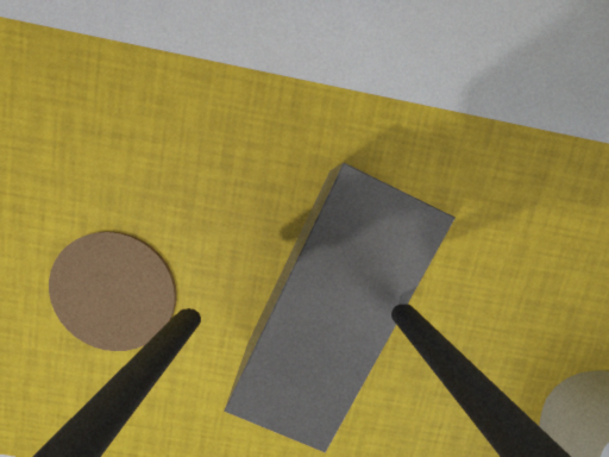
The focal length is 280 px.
Has point (493, 126) got more than 10 cm of space between it and the camera? Answer yes or no.

yes

Has the box located at (334, 306) got more than 20 cm of space between it and the camera? Answer yes or no.

no

Has point (208, 232) got more than 40 cm of space between it and the camera? Answer yes or no.

no

Has point (433, 26) got more than 7.7 cm of space between it and the camera? Answer yes or no.

yes

Has the coaster located at (112, 290) got more than 38 cm of space between it and the camera? Answer yes or no.

no

Has point (477, 6) got more than 40 cm of space between it and the camera? Answer yes or no.

no

Given 40 cm, is point (217, 88) nearer the camera than that? Answer yes or no.

yes

What's the camera depth reading for point (239, 26) in centimetres?

18.9

